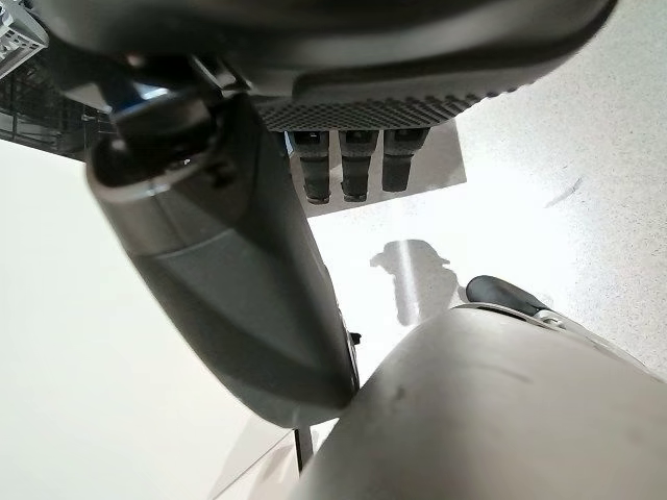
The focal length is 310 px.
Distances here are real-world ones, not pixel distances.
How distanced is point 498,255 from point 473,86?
1.865ft

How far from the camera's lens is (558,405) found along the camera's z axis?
114 mm

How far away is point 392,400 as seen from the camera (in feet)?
0.318

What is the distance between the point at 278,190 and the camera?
0.063 m

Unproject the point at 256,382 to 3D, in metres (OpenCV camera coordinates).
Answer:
(-0.018, 0.030, 0.076)

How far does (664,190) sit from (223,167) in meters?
0.720

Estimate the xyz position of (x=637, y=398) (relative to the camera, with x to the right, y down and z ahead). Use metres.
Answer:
(0.129, 0.058, 0.132)

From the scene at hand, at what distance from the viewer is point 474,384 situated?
112mm

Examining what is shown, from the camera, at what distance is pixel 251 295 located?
63 mm

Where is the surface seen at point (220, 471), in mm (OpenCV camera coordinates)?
(-149, 280, 420)

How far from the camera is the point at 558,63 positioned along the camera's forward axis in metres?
0.065

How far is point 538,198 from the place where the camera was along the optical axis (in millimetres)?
554

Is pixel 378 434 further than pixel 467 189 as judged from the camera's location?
No

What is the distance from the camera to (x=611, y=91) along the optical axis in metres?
0.525

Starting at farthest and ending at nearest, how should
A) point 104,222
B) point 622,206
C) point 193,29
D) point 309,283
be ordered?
point 622,206 > point 104,222 > point 309,283 > point 193,29

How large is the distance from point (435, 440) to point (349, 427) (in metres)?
0.024

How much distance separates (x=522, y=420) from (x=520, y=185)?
56.7cm

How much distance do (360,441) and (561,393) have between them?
0.090 meters

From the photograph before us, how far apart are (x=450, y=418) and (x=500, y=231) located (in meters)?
0.551

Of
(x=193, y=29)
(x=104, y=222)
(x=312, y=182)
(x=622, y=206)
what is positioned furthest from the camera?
(x=622, y=206)

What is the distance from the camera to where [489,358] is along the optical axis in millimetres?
130

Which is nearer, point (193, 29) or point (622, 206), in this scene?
point (193, 29)

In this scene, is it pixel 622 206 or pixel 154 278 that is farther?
pixel 622 206
